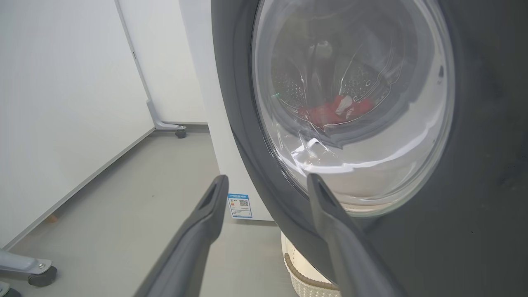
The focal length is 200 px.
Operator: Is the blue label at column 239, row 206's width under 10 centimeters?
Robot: Yes
